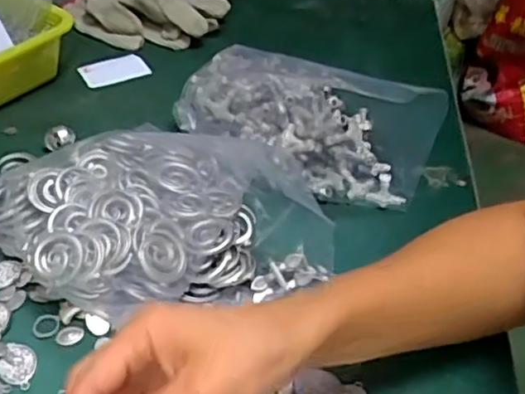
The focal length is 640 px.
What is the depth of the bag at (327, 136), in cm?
60.2
